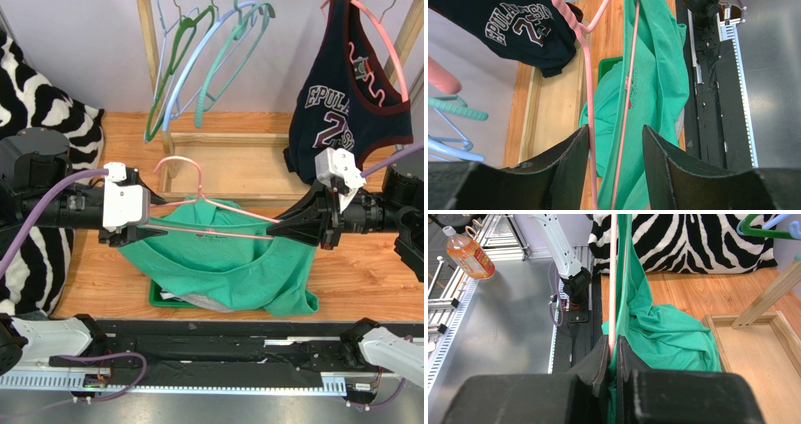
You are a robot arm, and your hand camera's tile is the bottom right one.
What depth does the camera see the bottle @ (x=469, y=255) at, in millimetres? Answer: 667 mm
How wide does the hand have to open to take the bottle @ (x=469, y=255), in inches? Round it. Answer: 4 in
